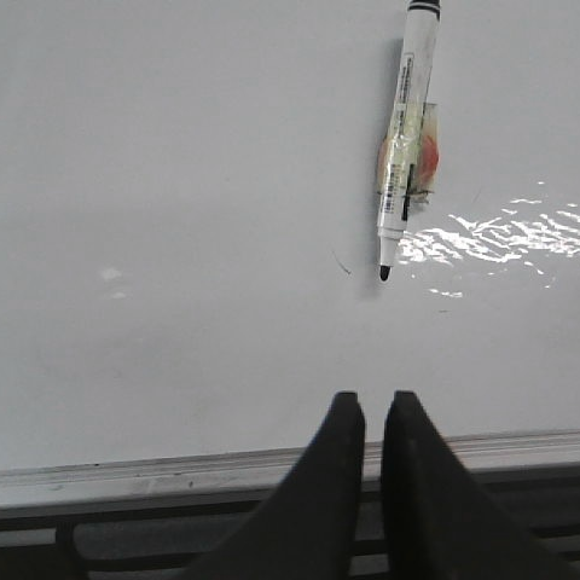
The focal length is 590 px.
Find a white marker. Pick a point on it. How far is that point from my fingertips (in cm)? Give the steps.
Where the fingertips would meet: pixel (373, 435), depth: about 11.6 cm
White marker: pixel (407, 134), depth: about 28.2 cm
Forward = object depth - fingertip depth = 28.2 - 11.6 = 16.6 cm
Right of the fingertips: about 1.6 cm
Down from the fingertips: about -9.5 cm
Distance = sqrt(forward^2 + right^2 + down^2) = sqrt(16.6^2 + 1.6^2 + (-9.5)^2) = 19.2 cm
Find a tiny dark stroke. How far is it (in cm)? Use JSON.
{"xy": [338, 261], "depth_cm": 30.7}
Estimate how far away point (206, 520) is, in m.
0.33
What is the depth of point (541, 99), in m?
0.31
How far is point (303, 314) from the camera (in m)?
0.31
